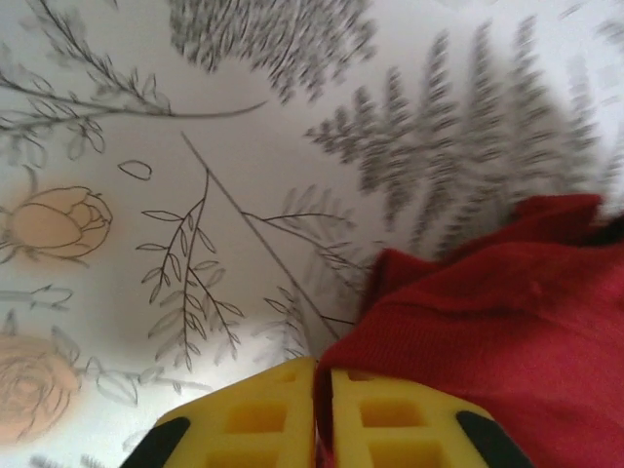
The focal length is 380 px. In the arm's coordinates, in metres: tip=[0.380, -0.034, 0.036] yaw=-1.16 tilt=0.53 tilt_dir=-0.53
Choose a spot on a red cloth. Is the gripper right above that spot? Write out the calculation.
Red cloth: pixel (508, 326)
Where the gripper would land: (292, 341)
Gap right in the image ~ 0.039 m
Gap up in the image ~ 0.012 m
Image right, in the arm's axes = (cos(yaw), sin(yaw)) = (cos(-1.16), sin(-1.16)) = (0.399, -0.917)
Image up, in the arm's axes = (-sin(yaw), cos(yaw)) = (0.917, 0.399)
Move = gap right * image right + gap up * image up = 0.039 * (0.399, -0.917) + 0.012 * (0.917, 0.399) = (0.027, -0.031) m
Goal = tip + move = (0.380, -0.034) + (0.027, -0.031) = (0.407, -0.065) m
Length of the move = sqrt(0.027**2 + (-0.031)**2) = 0.041 m
Lined up (within 0.02 m)? 0.041 >= 0.02, so no
